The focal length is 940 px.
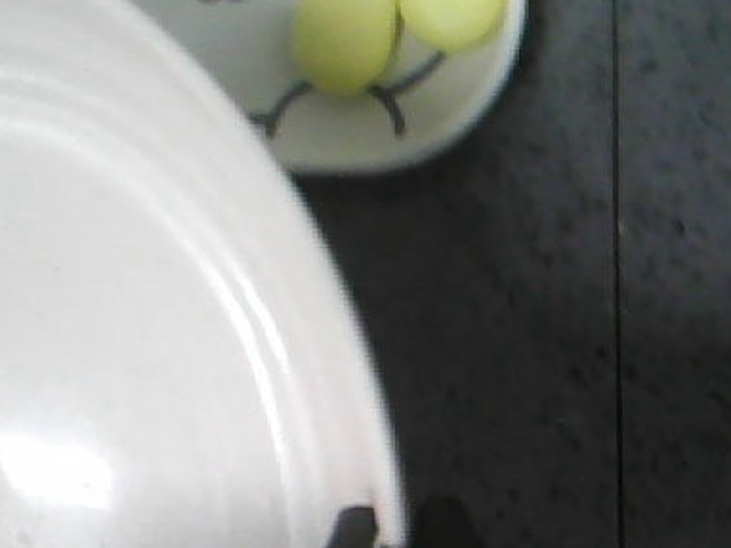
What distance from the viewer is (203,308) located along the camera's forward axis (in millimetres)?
148

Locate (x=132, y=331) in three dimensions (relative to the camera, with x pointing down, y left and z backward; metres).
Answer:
(0.009, 0.037, -0.152)

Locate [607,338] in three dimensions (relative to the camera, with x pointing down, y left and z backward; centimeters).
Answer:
(1.3, -5.0, -19.2)

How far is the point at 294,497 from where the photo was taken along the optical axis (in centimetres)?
14.1

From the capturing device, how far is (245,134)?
13.8 cm

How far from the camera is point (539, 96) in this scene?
0.20m

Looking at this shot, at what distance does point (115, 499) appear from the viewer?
0.15 m

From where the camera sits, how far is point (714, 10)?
0.20 meters

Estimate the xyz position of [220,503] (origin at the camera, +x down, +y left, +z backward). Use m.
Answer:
(0.036, 0.023, -0.146)

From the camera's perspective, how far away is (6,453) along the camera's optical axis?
16.0 cm

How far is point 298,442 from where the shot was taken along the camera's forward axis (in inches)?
5.55

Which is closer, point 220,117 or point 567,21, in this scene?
point 220,117

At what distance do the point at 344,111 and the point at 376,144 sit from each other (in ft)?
0.04

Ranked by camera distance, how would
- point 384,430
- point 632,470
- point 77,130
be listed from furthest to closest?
point 632,470 > point 77,130 > point 384,430

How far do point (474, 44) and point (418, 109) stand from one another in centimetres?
1.7

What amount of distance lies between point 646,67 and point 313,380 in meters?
0.11

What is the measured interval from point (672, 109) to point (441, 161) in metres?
0.05

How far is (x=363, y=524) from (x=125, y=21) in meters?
0.08

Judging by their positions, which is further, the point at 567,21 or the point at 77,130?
the point at 567,21

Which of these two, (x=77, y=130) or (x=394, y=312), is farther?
(x=394, y=312)

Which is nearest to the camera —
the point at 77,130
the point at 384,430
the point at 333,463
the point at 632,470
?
the point at 384,430

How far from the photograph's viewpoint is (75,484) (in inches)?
6.12

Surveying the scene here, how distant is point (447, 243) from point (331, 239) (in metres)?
0.03
